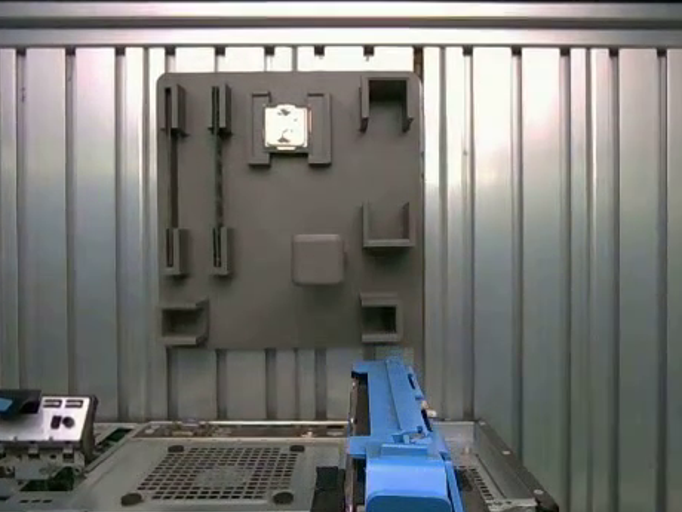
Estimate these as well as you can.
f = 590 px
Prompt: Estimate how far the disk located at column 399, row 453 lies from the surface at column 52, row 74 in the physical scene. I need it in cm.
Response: About 46.2 centimeters, straight-line.

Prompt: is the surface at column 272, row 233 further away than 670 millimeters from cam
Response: No

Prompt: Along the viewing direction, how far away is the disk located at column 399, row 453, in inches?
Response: It's about 5.3 inches away.

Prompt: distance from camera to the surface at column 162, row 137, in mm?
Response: It's about 461 millimeters away.

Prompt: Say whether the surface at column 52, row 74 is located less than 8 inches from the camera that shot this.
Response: No

